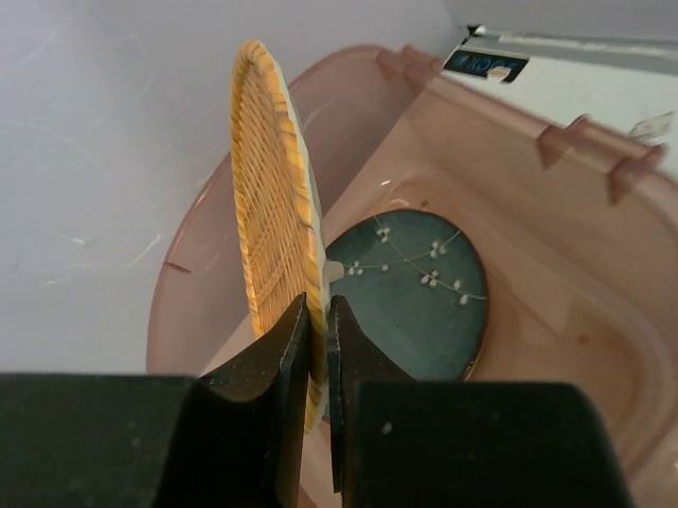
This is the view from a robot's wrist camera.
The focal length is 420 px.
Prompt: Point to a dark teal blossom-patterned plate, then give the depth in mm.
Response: (418,291), 377 mm

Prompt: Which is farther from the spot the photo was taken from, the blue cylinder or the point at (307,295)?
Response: I can't find the blue cylinder in this picture.

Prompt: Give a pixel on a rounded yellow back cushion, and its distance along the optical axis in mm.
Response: This image doesn't seem to have a rounded yellow back cushion in it.

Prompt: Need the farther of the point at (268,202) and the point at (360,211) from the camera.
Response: It's the point at (360,211).

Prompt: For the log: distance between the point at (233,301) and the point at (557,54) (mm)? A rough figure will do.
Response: Just about 454 mm.

